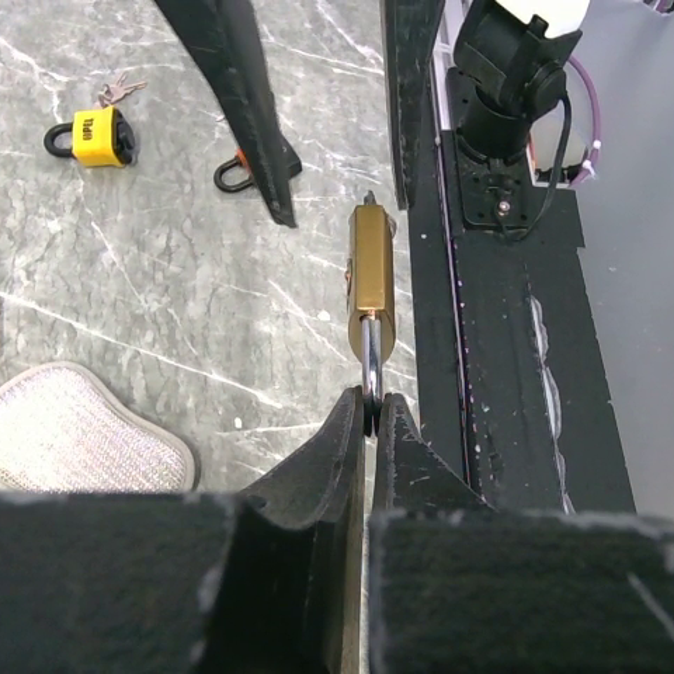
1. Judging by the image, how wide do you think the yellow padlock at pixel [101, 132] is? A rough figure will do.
Looks like 2 inches.
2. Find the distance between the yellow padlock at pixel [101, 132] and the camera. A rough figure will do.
18 inches.
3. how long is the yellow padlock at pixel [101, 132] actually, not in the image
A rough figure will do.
About 3 inches.
